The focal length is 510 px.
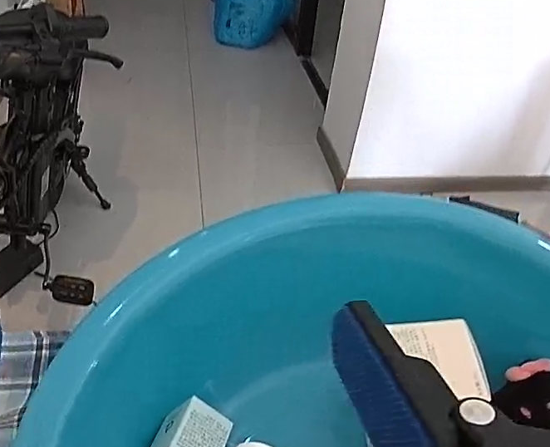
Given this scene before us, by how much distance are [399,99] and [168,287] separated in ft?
4.452

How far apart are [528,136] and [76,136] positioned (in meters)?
1.513

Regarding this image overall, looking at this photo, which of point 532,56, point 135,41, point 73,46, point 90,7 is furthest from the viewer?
point 90,7

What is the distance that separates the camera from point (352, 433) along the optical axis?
287 mm

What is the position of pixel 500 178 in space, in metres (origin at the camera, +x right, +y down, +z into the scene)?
(0.851, -0.145, 1.776)

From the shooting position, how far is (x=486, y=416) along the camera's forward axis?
8.3 cm

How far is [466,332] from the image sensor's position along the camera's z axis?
0.935 ft

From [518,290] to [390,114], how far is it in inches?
50.27

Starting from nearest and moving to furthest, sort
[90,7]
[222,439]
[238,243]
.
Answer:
[222,439] < [238,243] < [90,7]

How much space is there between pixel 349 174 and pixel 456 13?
0.610m

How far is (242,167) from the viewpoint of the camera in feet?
5.622

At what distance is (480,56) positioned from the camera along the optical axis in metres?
1.407

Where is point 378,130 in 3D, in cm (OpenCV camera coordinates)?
(32.4, -27.8, 153.6)

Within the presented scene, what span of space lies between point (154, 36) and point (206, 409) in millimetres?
2475

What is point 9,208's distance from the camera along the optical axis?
966 millimetres

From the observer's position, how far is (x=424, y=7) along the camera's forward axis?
50.04 inches

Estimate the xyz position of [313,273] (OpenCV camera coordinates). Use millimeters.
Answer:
(23, 29, 294)

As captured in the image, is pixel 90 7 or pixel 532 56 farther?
pixel 90 7

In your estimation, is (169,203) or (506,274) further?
(169,203)

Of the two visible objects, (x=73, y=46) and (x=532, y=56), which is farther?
(x=532, y=56)

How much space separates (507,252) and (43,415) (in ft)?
0.880

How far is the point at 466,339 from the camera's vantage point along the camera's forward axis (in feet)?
0.923

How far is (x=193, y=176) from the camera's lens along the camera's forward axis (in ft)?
5.371
